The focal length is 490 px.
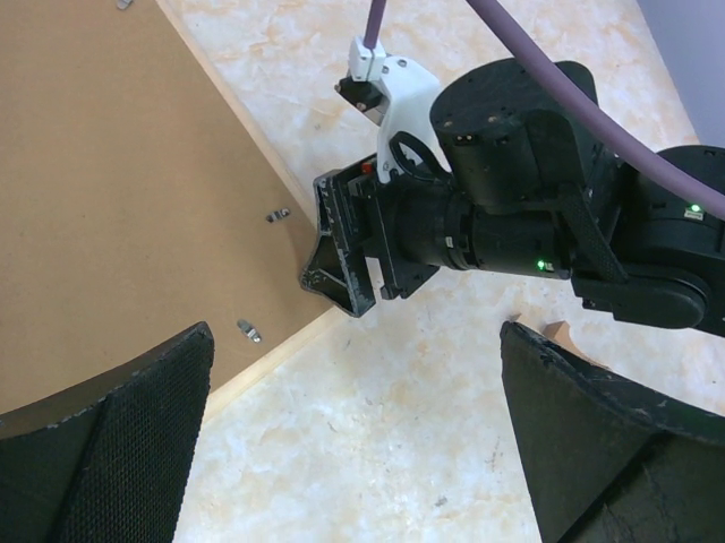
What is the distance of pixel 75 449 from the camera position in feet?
0.246

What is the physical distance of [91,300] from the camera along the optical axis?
0.361m

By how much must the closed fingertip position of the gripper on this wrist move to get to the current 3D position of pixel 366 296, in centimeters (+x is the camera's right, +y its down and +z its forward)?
(0.4, -0.2, 18.9)

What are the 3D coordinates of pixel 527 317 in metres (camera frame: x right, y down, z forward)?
(0.167, 0.046, 0.498)

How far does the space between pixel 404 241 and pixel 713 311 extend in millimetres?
166

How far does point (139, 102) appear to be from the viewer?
0.415 m

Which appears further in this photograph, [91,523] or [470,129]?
[470,129]

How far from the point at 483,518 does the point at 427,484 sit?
62 millimetres

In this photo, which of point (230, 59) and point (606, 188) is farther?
point (230, 59)

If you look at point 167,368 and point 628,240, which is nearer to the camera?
point 167,368

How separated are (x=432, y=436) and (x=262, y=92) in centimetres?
35.3

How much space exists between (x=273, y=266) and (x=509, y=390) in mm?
299

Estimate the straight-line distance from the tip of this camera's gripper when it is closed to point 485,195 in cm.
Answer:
12.5

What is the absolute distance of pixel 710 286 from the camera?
21.2 cm

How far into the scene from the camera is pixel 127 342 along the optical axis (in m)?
0.360

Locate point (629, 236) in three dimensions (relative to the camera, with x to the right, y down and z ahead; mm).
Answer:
(123, -16, 226)

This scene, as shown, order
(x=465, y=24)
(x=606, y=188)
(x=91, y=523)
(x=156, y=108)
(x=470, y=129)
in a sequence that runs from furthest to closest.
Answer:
(x=465, y=24) > (x=156, y=108) > (x=606, y=188) > (x=470, y=129) > (x=91, y=523)

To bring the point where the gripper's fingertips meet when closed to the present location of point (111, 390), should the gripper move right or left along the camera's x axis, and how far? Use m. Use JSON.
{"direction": "left", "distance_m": 0.045}

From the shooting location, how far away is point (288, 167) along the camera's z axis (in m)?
0.449

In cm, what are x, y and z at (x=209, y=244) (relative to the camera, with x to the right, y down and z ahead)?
(-12.7, -2.2, 40.2)

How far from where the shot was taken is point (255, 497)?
1.209ft

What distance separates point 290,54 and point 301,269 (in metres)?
0.223

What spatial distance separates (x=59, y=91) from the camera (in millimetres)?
394

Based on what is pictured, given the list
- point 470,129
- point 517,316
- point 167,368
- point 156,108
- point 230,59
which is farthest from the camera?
point 517,316

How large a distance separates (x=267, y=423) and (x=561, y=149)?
0.294 meters

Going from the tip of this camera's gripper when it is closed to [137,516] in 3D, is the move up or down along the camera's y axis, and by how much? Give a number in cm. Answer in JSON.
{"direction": "down", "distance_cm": 3.0}

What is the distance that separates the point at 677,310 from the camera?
216 millimetres
